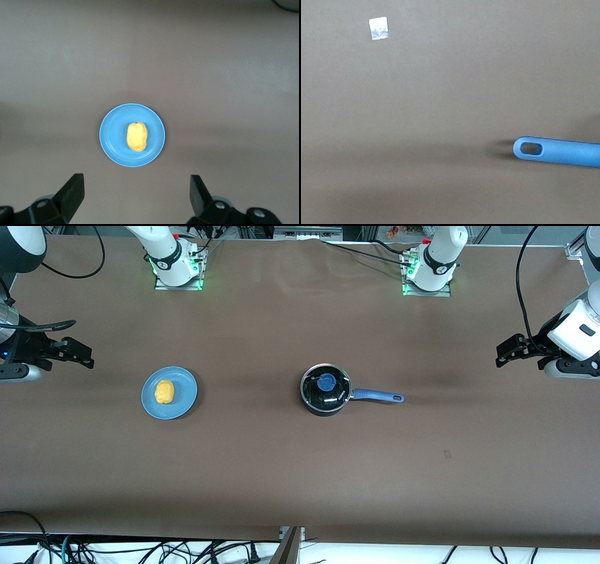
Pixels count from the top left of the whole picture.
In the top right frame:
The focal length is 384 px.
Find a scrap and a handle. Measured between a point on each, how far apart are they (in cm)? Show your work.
Scrap: pixel (378, 30), depth ≈ 55.8 cm
Handle: pixel (573, 153), depth ≈ 48.6 cm
Difference in the image plane ≈ 30.5 cm
Depth difference = 55.8 − 48.6 = 7.2 cm
Distance = √(difference in the image plane² + depth difference²) = √(30.5² + 7.2²) = 31.3 cm
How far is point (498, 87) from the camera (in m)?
0.57
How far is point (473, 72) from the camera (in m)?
0.56
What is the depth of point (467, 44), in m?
0.56
